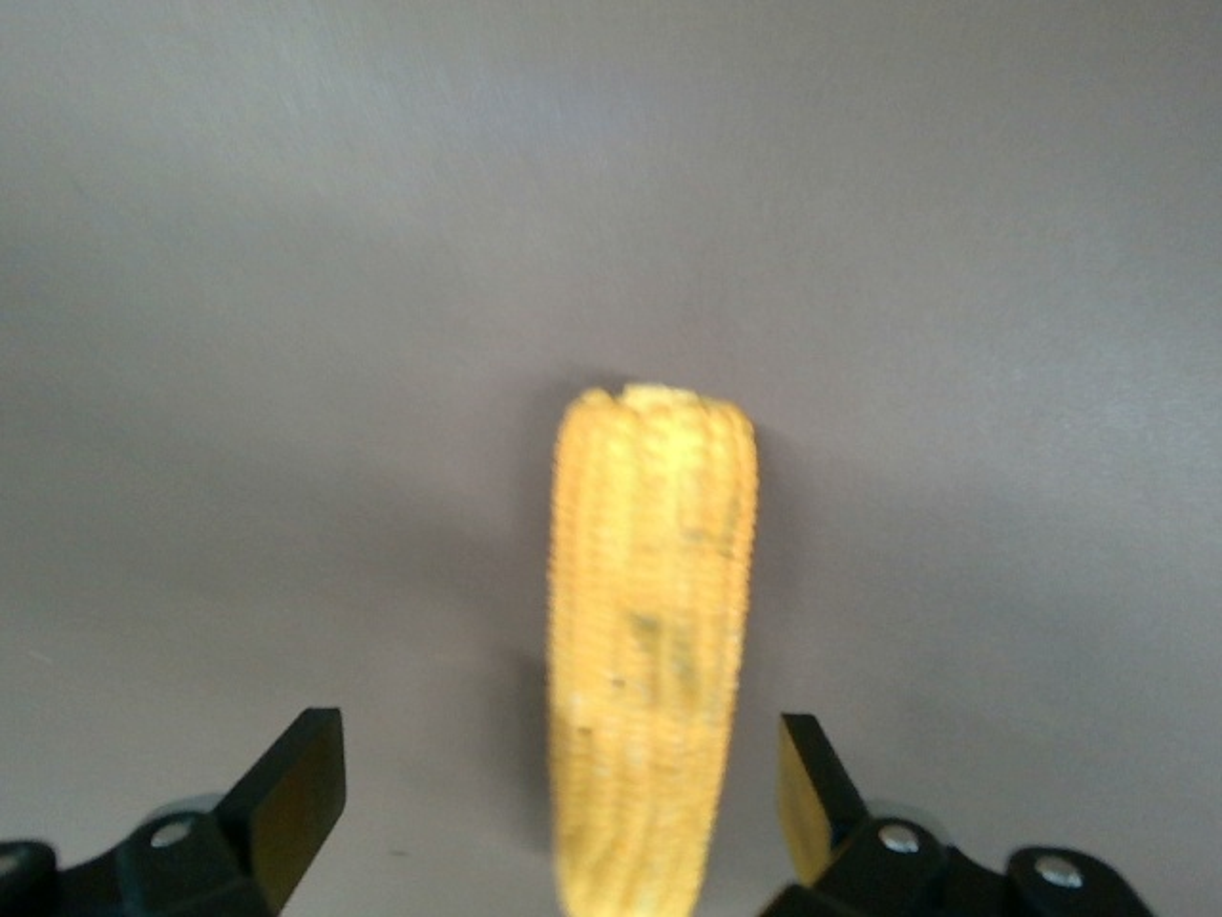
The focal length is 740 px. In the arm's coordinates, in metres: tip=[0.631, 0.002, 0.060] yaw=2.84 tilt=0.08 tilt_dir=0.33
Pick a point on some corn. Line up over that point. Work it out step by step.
Corn: pixel (650, 631)
Where the gripper would land: (575, 694)
Offset right in the image ~ 0.019 m
Offset up in the image ~ 0.017 m
Image right, in the arm's axes = (cos(yaw), sin(yaw)) = (cos(2.84), sin(2.84)) = (-0.955, 0.297)
Image up, in the arm's axes = (-sin(yaw), cos(yaw)) = (-0.297, -0.955)
Move = offset right * image right + offset up * image up = 0.019 * (-0.955, 0.297) + 0.017 * (-0.297, -0.955) = (-0.023, -0.011) m
Goal = tip + move = (0.631, 0.002) + (-0.023, -0.011) = (0.608, -0.009) m
Length of the move = sqrt((-0.023)**2 + (-0.011)**2) = 0.025 m
Lined up before the move (within 0.02 m)? 0.025 >= 0.02, so no
